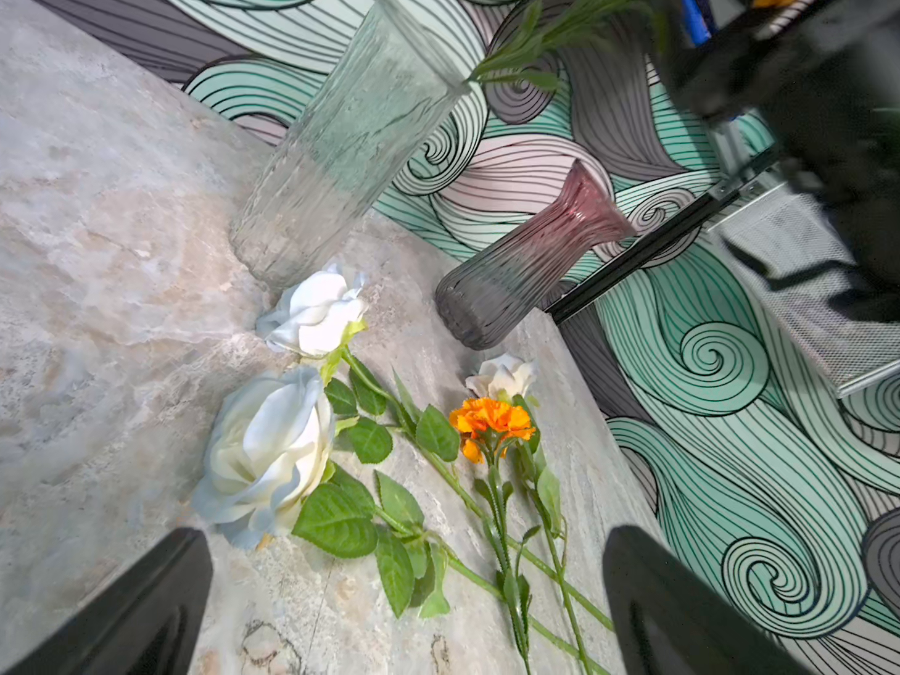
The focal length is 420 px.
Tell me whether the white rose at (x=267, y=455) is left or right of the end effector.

left

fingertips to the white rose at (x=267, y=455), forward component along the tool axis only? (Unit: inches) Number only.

3.3

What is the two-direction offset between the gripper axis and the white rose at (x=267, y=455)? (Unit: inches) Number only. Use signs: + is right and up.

-2.6, -2.2

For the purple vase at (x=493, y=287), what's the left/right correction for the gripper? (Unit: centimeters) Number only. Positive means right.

10.2

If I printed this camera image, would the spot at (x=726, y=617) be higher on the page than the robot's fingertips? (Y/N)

N.

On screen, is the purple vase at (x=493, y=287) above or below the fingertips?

Above.

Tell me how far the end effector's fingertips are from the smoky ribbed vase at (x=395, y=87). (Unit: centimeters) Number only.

23.7

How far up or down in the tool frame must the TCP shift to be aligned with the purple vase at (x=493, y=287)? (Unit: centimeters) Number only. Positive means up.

-10.5

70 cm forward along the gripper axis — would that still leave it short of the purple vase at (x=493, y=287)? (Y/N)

N.

